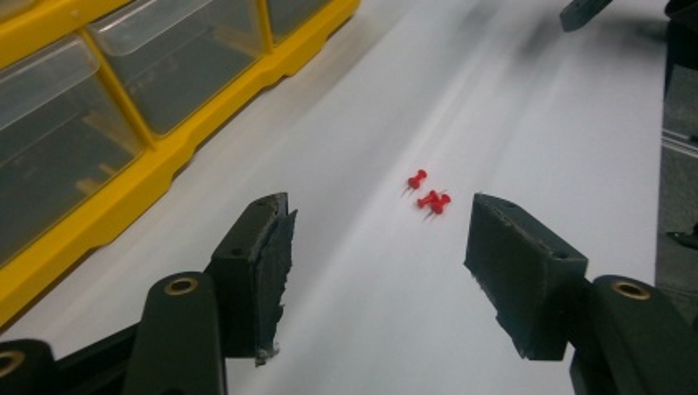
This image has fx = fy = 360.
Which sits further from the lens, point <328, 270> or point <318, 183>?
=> point <318, 183>
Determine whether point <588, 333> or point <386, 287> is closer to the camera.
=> point <588, 333>
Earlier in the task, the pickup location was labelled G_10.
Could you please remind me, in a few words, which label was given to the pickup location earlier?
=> It was G_10.
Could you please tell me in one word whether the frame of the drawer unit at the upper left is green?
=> Yellow
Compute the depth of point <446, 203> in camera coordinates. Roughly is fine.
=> 24 centimetres
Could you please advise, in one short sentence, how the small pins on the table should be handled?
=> Please grip them by their plastic heads and keep clear of the sharp points.
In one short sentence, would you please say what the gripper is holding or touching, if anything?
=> The gripper is open and isn't holding anything.
